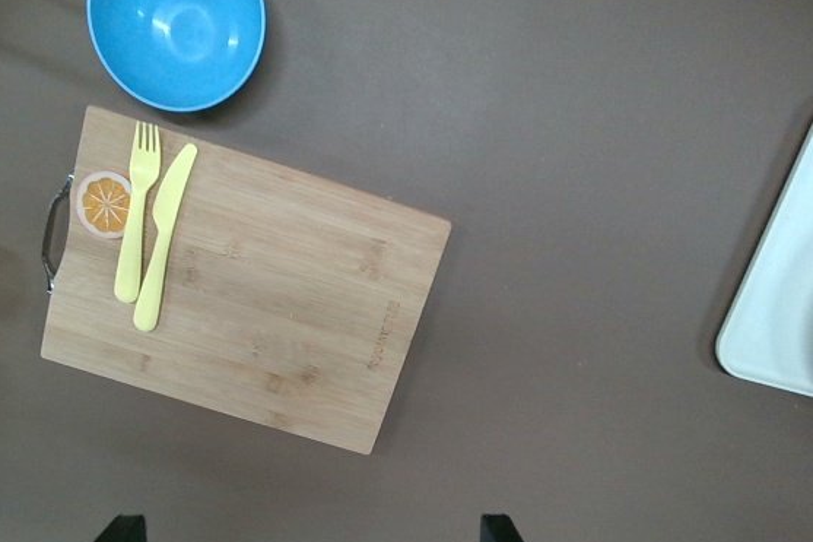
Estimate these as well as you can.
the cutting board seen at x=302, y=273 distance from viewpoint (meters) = 0.509
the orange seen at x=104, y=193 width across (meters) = 0.047
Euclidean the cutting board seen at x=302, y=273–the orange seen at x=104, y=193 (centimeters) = 18.7
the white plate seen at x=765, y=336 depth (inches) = 20.9
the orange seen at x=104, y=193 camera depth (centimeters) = 49.3
